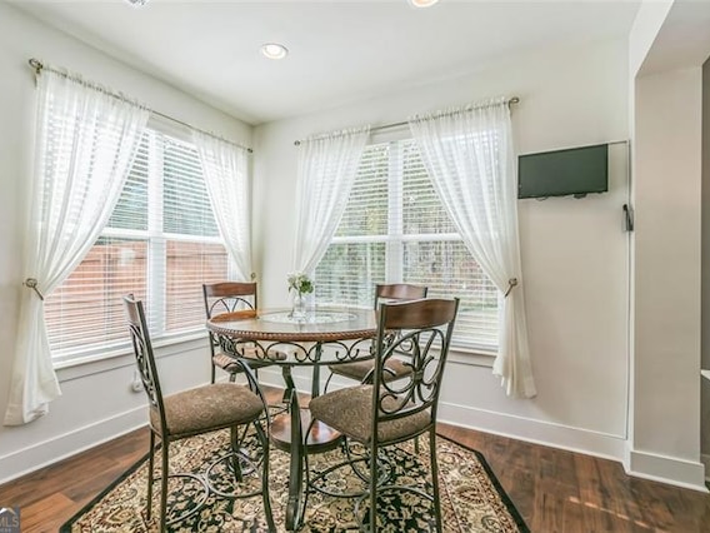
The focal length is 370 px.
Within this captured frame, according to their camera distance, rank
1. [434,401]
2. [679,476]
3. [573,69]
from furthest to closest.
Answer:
[573,69]
[679,476]
[434,401]

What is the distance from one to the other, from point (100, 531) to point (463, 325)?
8.01 ft

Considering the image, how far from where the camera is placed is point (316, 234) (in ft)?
10.9

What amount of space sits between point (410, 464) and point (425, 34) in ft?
8.61

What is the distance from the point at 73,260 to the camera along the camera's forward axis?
7.20 feet

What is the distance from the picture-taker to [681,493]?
198 cm

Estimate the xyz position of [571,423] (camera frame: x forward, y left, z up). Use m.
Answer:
(2.46, -1.42, -1.03)

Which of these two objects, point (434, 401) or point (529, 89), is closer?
point (434, 401)

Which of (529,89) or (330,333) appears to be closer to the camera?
(330,333)

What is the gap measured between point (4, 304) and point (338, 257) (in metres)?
2.30

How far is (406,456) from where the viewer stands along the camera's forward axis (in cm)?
228

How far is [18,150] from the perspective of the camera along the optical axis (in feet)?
6.59

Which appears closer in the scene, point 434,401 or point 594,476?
point 434,401

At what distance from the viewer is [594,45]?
2421mm

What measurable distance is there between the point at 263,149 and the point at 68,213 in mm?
1962

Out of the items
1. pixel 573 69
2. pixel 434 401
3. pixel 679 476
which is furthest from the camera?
pixel 573 69

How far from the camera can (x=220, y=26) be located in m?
2.18

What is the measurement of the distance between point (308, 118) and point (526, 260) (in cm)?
233

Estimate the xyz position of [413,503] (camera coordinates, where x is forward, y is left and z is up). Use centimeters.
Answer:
(182, -28, -117)

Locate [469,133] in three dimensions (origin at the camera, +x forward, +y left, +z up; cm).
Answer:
(270, -83, 97)

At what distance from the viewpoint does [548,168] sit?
8.04 ft

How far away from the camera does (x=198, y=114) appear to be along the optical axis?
125 inches

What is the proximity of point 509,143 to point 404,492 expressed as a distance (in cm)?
229
